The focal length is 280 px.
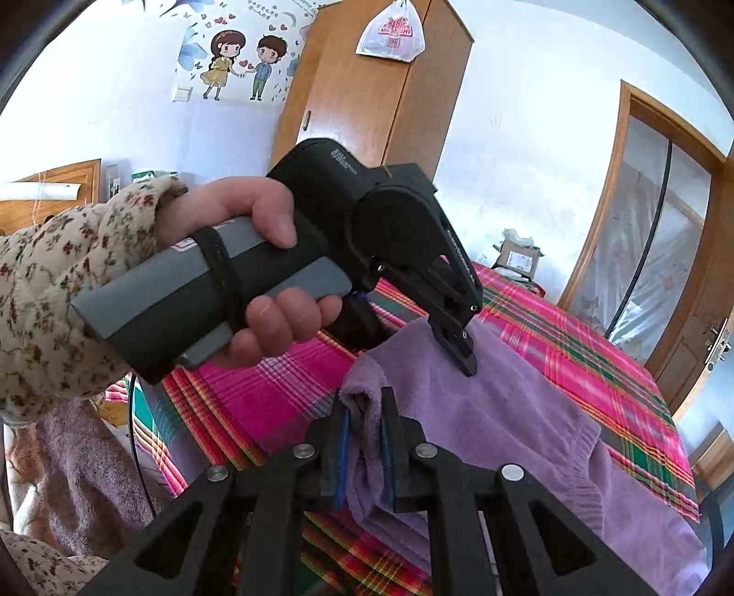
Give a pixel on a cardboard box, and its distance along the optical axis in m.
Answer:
(518, 258), 1.281 m

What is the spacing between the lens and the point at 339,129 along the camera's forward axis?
1025mm

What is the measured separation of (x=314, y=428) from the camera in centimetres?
9.1

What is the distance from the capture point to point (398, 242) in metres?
0.135

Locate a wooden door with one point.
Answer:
(702, 274)

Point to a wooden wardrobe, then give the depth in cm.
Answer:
[380,101], 94.3 cm

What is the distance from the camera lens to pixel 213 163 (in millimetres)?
1185

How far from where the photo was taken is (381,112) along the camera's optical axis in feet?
3.189

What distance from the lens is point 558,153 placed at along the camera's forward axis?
104.3 centimetres

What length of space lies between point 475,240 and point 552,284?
52.1 cm

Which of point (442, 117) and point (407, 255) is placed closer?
point (407, 255)

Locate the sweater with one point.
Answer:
(527, 412)

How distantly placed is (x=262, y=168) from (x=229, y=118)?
405 millimetres

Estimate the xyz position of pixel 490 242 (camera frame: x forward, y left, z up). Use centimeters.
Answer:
(145.9, -72.6, 45.8)

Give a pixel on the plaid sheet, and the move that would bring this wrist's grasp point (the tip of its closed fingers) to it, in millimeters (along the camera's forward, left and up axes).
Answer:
(573, 330), offset (368, -460, 18)

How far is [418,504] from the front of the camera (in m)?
0.061

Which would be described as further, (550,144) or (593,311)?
(593,311)

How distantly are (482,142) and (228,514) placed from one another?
5.862 feet

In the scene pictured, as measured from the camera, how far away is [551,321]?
503mm

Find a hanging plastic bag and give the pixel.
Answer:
(390,36)

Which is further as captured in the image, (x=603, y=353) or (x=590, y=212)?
(x=590, y=212)

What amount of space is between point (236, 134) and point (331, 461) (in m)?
1.700

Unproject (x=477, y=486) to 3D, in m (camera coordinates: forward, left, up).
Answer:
(0.062, -0.030, -0.044)
